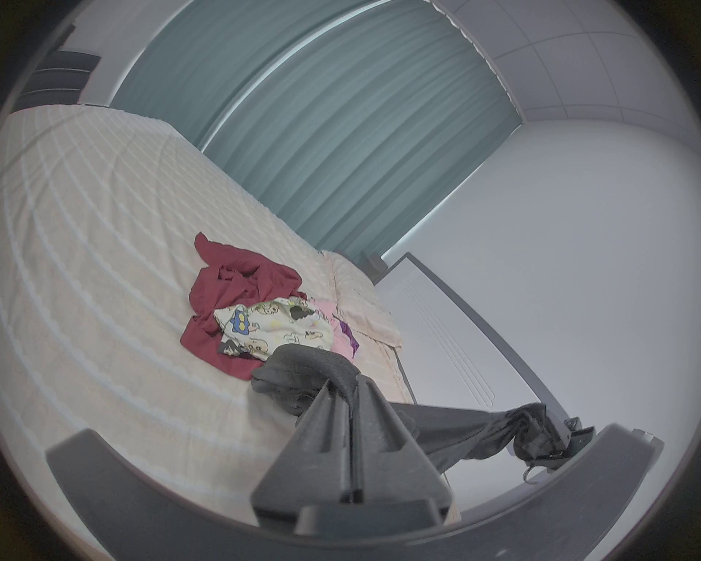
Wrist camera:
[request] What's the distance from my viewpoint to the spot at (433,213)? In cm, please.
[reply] 157.2
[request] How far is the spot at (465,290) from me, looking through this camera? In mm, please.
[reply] 889
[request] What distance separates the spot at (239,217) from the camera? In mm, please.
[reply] 751
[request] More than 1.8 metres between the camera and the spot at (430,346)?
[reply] No.
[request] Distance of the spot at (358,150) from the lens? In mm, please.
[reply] 1318
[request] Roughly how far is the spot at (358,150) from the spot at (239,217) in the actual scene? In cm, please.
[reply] 108.9
